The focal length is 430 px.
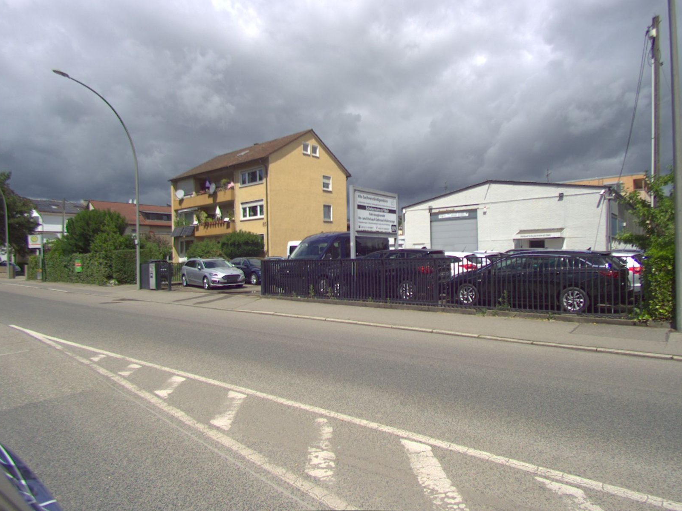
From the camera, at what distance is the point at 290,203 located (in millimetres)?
35433

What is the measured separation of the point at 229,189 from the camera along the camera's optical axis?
3653cm

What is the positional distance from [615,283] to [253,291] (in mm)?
14492

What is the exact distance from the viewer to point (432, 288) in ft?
41.7

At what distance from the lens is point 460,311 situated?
1069 centimetres

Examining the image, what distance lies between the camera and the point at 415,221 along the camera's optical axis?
1383 inches

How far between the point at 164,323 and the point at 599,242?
26292 mm

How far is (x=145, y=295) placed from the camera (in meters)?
19.8

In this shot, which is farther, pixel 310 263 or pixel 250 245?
pixel 250 245

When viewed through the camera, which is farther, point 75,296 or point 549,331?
point 75,296

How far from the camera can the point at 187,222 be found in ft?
134

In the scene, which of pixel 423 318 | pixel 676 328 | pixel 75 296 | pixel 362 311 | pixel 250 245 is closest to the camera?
pixel 676 328

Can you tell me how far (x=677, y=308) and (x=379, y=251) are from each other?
26.5ft

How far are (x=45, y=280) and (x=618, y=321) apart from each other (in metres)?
36.3

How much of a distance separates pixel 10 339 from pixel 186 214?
115 feet

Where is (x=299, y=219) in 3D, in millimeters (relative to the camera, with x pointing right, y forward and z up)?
(-3539, 36119, 2933)

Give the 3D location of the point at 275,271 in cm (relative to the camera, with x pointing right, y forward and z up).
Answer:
(-234, 1538, -54)

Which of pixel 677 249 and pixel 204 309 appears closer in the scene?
pixel 677 249

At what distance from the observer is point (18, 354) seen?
6.99 m

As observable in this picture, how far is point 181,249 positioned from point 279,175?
592 inches

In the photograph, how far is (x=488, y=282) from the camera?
10314 mm

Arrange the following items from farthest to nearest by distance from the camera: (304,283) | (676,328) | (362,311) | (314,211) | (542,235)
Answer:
1. (314,211)
2. (542,235)
3. (304,283)
4. (362,311)
5. (676,328)

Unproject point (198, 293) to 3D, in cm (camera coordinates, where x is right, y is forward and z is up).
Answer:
(-644, 1939, -166)
